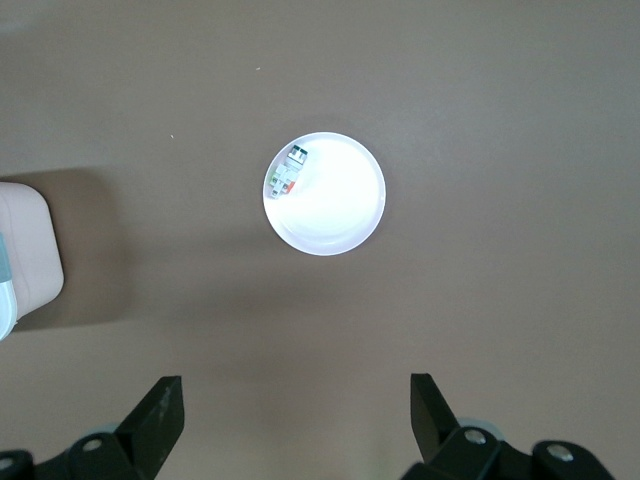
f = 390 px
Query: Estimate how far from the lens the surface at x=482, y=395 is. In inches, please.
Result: I'd say 25.1 inches.
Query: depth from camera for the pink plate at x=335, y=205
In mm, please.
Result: 598 millimetres or so.
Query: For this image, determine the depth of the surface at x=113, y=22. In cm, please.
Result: Maybe 57.0 centimetres.
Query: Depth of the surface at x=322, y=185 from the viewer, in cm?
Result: Roughly 59.3 centimetres.
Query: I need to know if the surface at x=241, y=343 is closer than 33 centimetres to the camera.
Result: No.
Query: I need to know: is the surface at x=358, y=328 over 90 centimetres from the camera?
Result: No.
